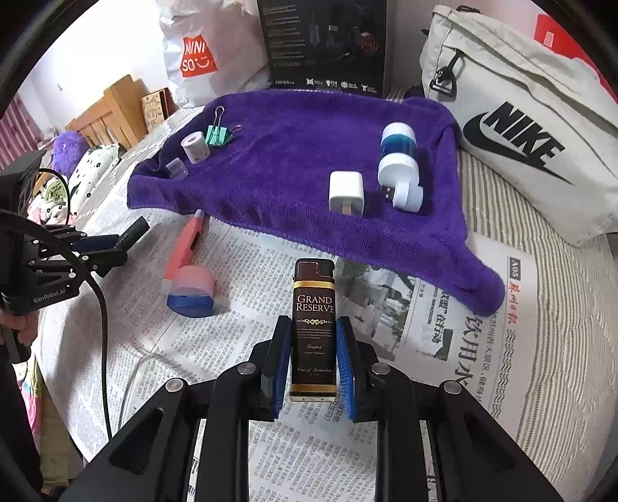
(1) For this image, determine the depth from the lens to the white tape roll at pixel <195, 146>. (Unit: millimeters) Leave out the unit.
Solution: 233
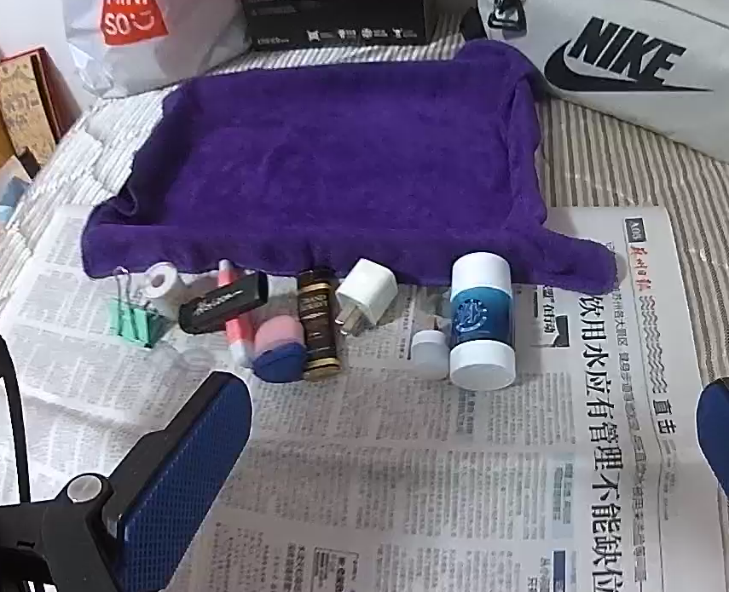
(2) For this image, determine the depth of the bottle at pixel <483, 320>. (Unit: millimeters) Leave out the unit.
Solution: 280
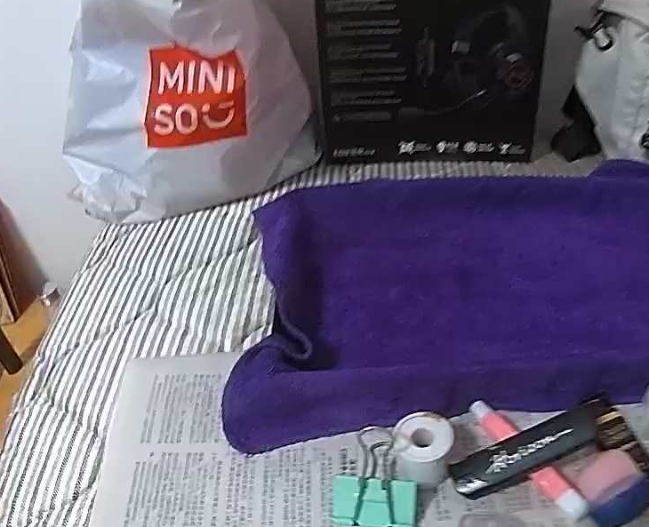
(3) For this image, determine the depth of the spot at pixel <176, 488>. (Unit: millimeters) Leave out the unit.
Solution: 282
